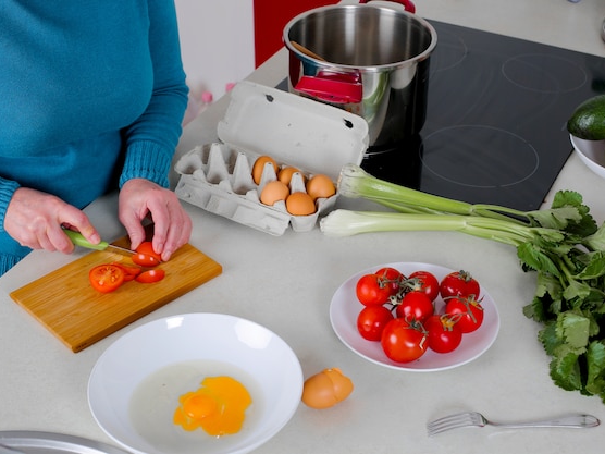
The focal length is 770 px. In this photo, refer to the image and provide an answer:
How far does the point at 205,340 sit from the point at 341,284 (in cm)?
24

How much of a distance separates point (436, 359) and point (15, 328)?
585mm

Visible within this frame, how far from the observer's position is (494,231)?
1240mm

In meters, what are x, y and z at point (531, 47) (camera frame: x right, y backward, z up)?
(0.57, -1.91, 0.45)

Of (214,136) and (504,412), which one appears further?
(214,136)

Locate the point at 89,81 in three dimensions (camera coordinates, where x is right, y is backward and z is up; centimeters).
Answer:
(-34, -125, 23)

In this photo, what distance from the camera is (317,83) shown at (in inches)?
54.2

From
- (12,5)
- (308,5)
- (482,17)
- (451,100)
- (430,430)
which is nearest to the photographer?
(430,430)

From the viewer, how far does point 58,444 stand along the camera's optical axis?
0.91 metres

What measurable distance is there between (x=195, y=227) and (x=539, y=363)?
1.96 ft

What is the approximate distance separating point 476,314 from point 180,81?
32.0 inches

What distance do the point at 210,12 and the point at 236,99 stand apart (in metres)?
1.72

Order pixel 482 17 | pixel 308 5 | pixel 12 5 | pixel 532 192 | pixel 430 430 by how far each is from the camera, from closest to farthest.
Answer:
pixel 430 430 → pixel 12 5 → pixel 532 192 → pixel 482 17 → pixel 308 5

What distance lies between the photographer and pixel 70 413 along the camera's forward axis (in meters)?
0.96

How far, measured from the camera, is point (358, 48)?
1595mm

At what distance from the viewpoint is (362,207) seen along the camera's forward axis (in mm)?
1359

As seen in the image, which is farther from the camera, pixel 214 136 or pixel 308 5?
pixel 308 5

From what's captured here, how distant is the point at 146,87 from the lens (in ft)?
4.46

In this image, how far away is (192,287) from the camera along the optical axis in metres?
1.16

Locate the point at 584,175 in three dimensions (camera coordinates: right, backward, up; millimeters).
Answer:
(529, -1433, 96)

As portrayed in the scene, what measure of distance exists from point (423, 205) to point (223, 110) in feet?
1.78

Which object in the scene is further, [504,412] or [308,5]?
[308,5]

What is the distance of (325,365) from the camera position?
1.03 meters
